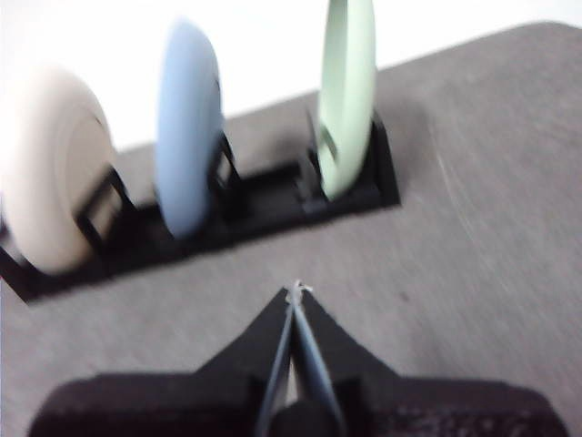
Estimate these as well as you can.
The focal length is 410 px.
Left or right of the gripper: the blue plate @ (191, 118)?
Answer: left
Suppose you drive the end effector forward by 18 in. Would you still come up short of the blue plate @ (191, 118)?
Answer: no
